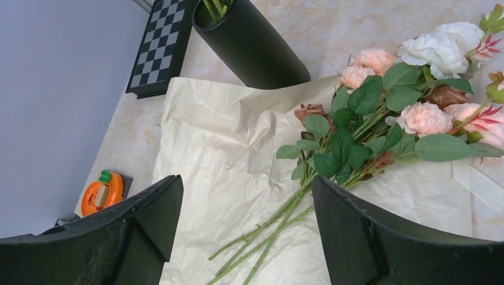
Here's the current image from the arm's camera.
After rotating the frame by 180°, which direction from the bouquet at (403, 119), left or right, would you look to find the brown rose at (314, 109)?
right
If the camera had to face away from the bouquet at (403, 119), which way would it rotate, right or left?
left
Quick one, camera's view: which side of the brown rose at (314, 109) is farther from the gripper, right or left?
right
